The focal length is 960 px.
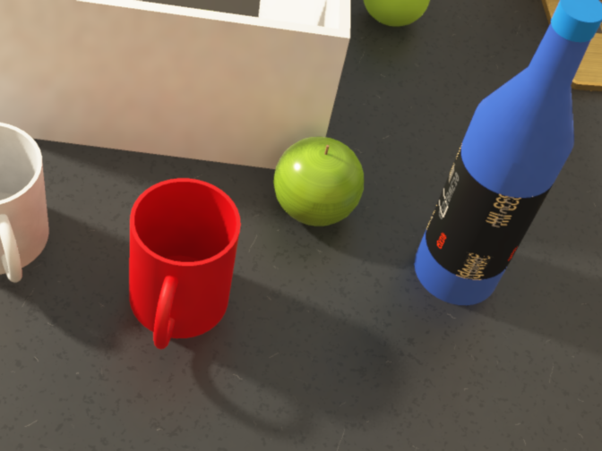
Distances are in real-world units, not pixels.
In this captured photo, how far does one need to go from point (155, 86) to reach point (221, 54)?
71mm

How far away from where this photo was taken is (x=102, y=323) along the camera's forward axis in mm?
777

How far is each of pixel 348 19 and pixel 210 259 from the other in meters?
0.235

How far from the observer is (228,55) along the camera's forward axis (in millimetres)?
794

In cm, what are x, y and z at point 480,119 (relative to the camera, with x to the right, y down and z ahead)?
(13.2, -7.8, 70.8)

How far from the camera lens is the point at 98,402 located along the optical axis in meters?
0.735

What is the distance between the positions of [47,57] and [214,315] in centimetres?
25.8

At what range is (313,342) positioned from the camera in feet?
2.609

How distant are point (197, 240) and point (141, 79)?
0.480ft

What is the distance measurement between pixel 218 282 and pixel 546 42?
0.295m

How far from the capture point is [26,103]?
2.780 feet

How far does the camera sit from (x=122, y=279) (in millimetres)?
805

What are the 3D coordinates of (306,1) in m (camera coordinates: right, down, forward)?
(0.006, -0.245, 1.053)

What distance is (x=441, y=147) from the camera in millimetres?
953

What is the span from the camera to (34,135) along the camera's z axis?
0.880 meters

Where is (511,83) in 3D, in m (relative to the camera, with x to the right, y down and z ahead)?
(0.150, -0.101, 0.689)

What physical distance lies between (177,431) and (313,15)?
1.658 ft

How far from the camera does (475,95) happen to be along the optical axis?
39.59 inches
